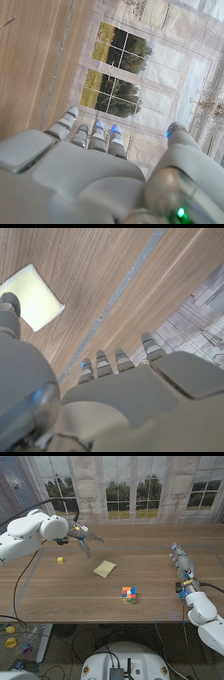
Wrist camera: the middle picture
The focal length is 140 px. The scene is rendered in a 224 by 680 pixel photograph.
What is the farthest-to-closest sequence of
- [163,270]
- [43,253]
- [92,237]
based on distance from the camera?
1. [163,270]
2. [92,237]
3. [43,253]

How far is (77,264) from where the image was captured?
24.8 centimetres

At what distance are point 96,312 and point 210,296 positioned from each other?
0.338 m

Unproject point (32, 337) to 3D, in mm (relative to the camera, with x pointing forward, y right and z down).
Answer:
(295, -188, -5)

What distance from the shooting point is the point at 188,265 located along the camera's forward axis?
0.411 m

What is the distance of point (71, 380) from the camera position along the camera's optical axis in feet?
1.706

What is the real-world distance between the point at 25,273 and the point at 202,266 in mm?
452

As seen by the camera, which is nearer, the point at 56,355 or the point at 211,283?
the point at 56,355

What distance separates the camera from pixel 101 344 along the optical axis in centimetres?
45.5

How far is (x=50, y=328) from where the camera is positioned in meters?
0.306

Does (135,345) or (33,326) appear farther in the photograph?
(135,345)

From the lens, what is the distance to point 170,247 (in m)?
0.342

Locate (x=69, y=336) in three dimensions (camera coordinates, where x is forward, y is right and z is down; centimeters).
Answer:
(35.8, -11.5, -0.9)

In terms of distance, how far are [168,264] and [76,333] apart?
10.46 inches

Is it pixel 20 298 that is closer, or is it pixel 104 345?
pixel 20 298

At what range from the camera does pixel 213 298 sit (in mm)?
477

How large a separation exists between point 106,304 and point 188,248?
8.35 inches

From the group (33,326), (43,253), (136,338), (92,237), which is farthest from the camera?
(136,338)

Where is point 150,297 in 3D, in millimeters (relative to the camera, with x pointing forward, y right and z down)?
(418, 97, -106)

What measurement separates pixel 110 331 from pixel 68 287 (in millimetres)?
199

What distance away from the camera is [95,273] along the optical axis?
0.280m

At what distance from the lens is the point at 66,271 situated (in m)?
0.244

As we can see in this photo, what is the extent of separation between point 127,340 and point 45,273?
0.351m
